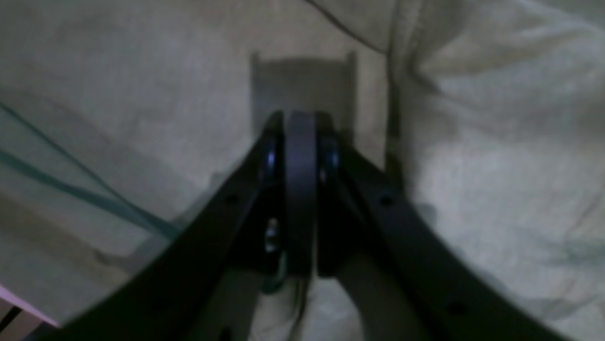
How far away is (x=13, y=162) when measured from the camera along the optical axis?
0.510 feet

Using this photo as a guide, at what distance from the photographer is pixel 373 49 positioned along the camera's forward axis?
0.12 meters

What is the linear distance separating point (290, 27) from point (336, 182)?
5.9 cm

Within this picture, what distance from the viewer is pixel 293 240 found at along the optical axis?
0.305 feet

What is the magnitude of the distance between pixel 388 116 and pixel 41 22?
4.98 inches

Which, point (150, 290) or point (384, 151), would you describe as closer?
point (150, 290)

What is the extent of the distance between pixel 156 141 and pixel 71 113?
0.116ft

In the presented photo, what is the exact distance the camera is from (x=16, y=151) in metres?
0.15

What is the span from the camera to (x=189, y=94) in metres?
0.13

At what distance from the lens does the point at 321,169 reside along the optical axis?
9.4 cm

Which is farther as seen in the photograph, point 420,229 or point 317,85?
point 317,85

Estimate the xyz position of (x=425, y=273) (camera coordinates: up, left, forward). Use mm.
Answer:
(-17, -20, 63)

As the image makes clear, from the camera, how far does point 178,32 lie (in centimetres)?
12.8

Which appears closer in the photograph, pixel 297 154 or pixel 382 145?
pixel 297 154

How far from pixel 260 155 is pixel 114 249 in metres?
0.10

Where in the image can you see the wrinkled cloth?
[521,129]

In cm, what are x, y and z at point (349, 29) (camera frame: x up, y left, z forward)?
(4.3, -1.5, 11.6)

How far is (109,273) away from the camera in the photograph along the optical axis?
0.538 ft
